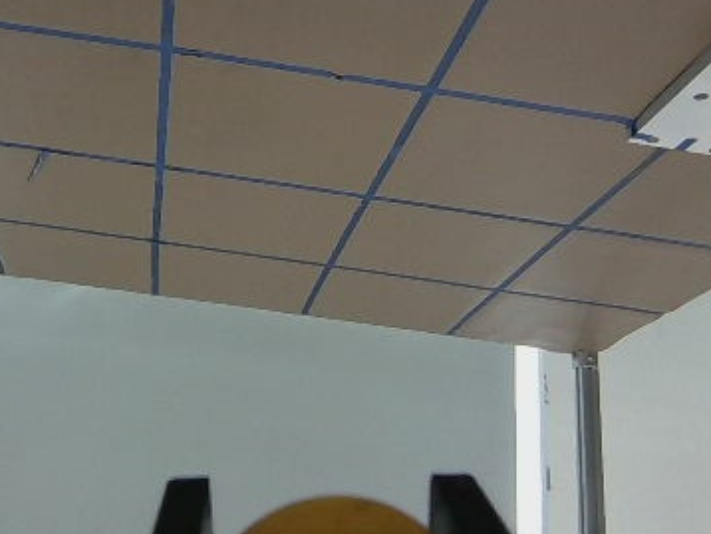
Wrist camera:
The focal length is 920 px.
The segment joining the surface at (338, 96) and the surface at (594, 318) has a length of 70.5 cm.
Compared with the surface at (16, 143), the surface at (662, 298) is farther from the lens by 32.8 cm.
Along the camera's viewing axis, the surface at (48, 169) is 103.8 cm out.
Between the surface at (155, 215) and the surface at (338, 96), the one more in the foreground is the surface at (338, 96).
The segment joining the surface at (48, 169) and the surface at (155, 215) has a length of 15.8 cm.
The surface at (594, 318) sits 141.1 cm from the camera.
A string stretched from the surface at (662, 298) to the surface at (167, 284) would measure 70.4 cm.
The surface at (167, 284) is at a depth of 139.8 cm.
